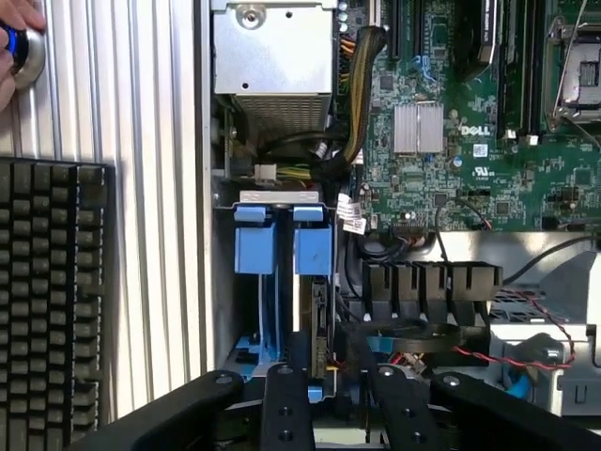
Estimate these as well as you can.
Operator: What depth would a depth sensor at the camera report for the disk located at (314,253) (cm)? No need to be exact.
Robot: about 21 cm
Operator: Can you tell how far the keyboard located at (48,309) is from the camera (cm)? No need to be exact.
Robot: about 35 cm
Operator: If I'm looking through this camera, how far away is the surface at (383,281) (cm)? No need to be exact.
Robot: about 28 cm
